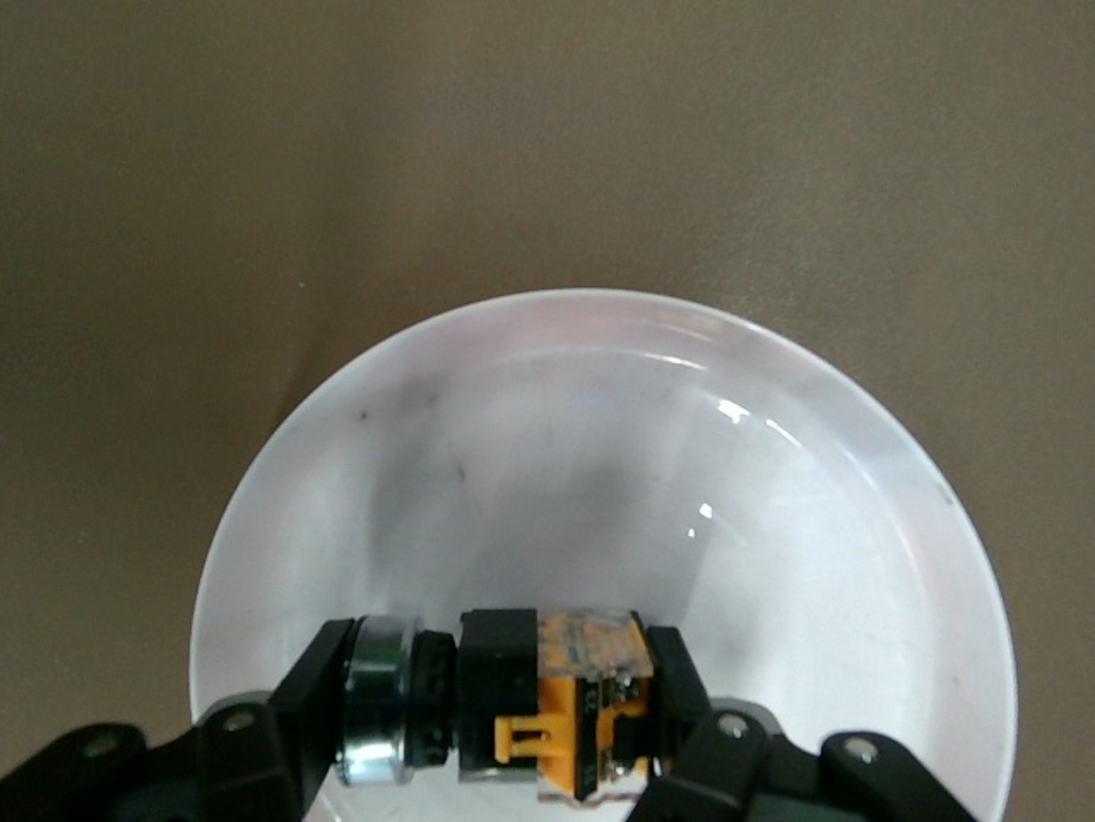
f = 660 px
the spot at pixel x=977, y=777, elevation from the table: 0.6 inches.
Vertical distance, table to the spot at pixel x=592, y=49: 0.0 inches.
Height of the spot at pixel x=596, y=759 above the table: 1.5 inches.
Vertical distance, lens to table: 6.4 inches.
